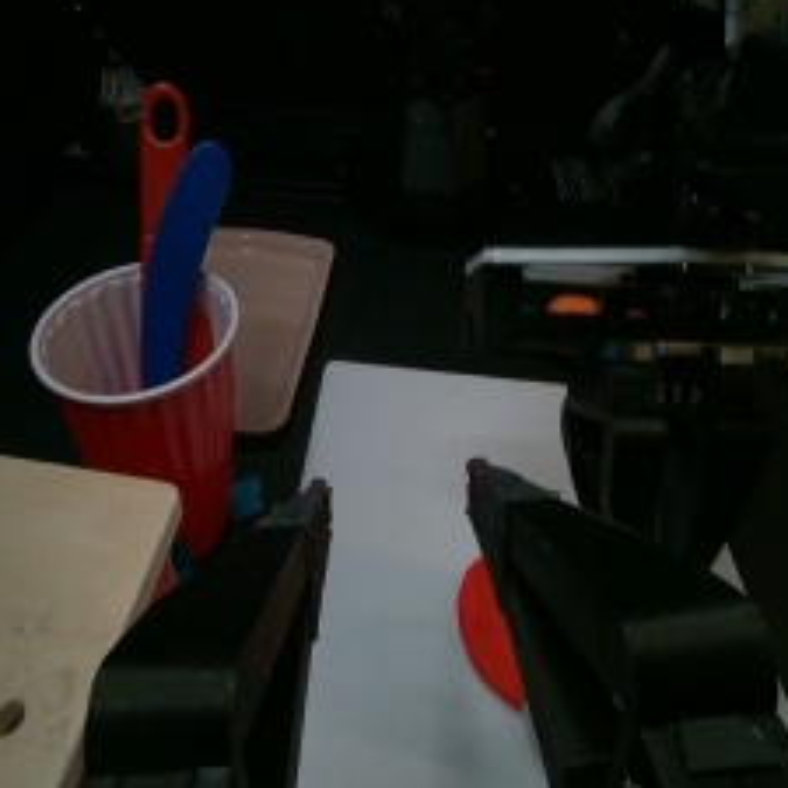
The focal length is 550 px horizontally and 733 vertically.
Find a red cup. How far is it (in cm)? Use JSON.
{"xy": [85, 348], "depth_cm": 28.7}
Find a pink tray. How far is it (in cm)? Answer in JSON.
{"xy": [278, 278], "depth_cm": 49.4}
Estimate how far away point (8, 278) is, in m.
0.482
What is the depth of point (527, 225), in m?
0.579
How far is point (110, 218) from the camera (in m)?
0.554
